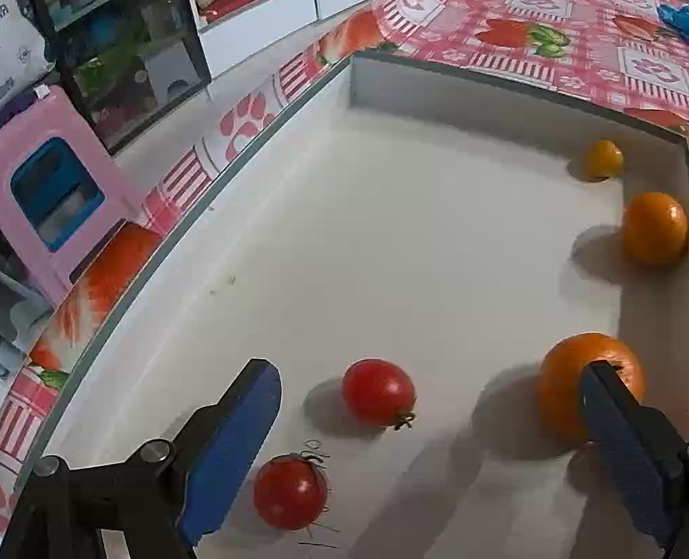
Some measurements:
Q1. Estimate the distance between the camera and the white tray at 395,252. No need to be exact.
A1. 192 mm.

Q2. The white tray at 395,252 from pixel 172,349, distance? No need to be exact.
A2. 110 mm.

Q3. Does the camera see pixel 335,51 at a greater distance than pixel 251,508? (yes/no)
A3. Yes.

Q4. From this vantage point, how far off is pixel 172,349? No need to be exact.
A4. 177 mm.

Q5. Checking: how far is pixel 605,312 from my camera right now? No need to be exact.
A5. 157 mm.

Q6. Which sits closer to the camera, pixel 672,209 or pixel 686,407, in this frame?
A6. Pixel 686,407.

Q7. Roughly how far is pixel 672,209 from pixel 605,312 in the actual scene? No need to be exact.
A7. 57 mm.

